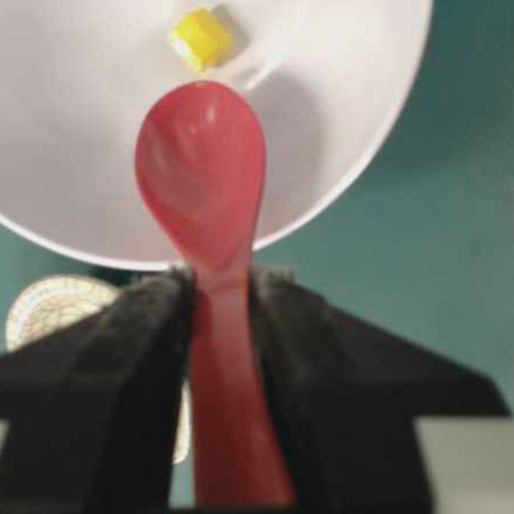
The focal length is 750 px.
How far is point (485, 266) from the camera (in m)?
0.244
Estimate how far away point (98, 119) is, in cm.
22.0
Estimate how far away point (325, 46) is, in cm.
19.8
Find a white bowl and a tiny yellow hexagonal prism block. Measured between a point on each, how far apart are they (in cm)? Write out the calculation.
White bowl: at (23, 69), depth ≈ 21.6 cm
Tiny yellow hexagonal prism block: at (198, 37), depth ≈ 21.3 cm
Difference in the image plane ≈ 5.1 cm
Depth difference = 21.6 - 21.3 = 0.3 cm
Straight-line distance = √(difference in the image plane² + depth difference²) = √(5.1² + 0.3²) = 5.1 cm
